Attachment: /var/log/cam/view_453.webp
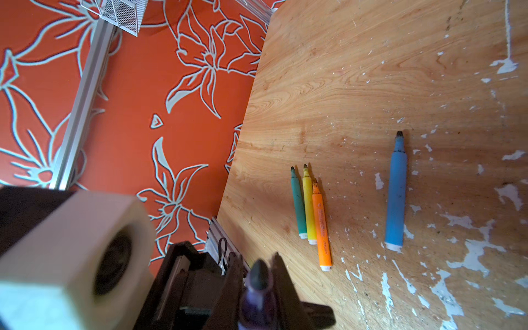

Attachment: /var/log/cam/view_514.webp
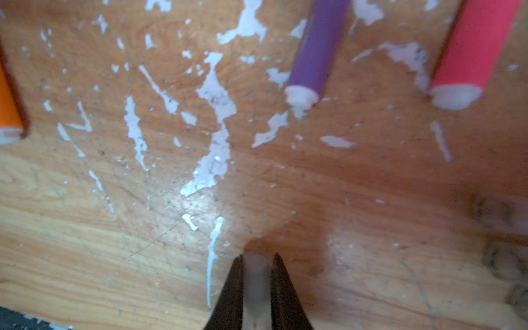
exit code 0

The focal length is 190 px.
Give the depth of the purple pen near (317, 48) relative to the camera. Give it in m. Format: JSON {"estimate_m": 0.077}
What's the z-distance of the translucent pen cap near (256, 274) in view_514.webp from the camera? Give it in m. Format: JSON {"estimate_m": 0.079}
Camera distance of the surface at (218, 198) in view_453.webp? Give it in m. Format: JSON {"estimate_m": 0.681}
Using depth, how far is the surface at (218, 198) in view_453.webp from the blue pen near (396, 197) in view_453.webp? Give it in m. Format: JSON {"estimate_m": 0.572}
